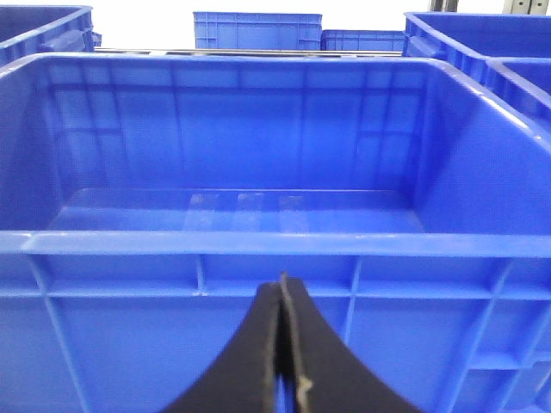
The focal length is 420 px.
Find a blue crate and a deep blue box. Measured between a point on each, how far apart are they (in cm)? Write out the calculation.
Blue crate: pixel (219, 30), depth ≈ 115.8 cm
Deep blue box: pixel (33, 34), depth ≈ 49.4 cm
Gap across the image ≈ 29.4 cm
Depth gap = 115.8 − 49.4 = 66.4 cm
Total distance = √(gap across the image² + depth gap²) = √(29.4² + 66.4²) = 72.6 cm
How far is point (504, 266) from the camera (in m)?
0.172
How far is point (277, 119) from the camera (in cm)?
44.8
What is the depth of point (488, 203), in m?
0.312
